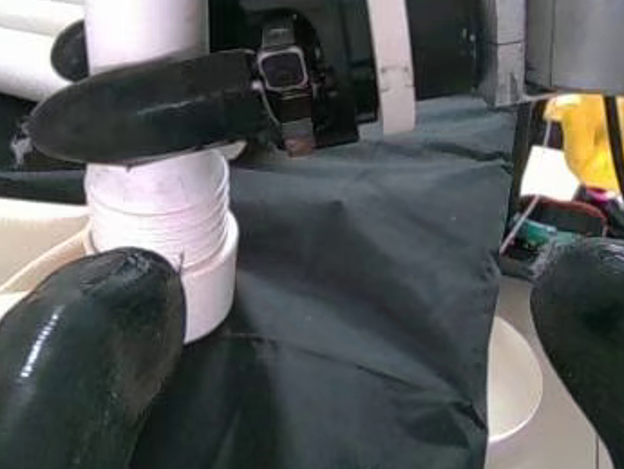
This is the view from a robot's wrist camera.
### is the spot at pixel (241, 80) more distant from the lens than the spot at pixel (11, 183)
No.

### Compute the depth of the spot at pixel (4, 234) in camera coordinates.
32.2 centimeters.

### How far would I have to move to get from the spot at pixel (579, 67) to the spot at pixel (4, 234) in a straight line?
24.2 centimeters.

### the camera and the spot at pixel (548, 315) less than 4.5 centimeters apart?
No.

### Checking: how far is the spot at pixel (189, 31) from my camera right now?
22.0 centimeters.

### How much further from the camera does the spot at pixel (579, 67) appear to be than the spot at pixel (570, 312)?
13.1 centimeters.

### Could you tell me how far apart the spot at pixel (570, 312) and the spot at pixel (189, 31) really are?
16.2 centimeters.

